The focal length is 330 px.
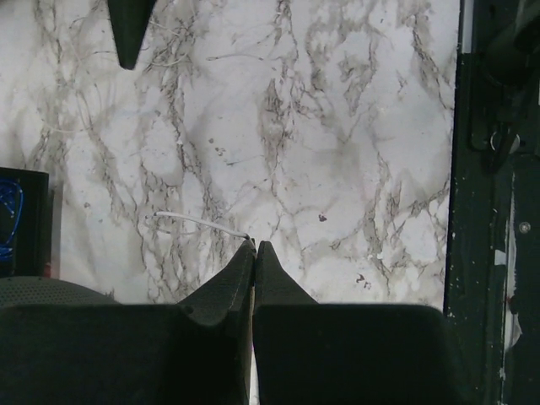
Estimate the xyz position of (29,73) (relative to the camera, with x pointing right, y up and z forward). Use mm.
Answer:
(-297, 162, 399)

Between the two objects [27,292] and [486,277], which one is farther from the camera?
[486,277]

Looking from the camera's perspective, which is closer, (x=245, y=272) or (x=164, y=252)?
(x=245, y=272)

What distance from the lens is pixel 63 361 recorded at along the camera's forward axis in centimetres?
3.0

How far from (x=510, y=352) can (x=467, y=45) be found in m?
0.345

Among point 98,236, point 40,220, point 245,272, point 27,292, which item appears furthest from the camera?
point 98,236

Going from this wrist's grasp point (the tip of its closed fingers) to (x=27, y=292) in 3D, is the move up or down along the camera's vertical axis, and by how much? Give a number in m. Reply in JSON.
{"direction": "down", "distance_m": 0.058}

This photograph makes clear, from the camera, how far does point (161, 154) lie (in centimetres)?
38.7

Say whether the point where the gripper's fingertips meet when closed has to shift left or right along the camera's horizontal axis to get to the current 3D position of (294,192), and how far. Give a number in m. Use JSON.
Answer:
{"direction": "right", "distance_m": 0.031}

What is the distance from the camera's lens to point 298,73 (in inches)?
15.06

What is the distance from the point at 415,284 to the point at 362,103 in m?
0.213

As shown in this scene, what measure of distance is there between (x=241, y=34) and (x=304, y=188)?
19.7 cm

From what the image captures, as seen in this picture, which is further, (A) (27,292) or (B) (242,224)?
(B) (242,224)

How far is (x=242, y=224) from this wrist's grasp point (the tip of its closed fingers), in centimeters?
23.2

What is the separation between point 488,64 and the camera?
0.355 meters

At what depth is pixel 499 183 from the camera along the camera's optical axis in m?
0.365

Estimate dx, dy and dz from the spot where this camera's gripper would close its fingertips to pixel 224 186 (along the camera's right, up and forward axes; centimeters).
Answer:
(-4.8, 4.2, 23.3)

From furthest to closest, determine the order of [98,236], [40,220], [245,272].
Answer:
[98,236] > [40,220] > [245,272]

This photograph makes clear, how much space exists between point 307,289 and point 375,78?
9.95 inches

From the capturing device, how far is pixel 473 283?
1.194 ft

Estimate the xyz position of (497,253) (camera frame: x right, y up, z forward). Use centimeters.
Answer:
(24.9, -5.2, 36.3)

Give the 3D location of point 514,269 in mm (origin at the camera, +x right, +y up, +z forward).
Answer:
(265, -69, 359)

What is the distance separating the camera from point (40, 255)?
359mm

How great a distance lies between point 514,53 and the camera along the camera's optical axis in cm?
31.5

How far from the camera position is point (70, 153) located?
0.393 m

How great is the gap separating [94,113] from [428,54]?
397 mm
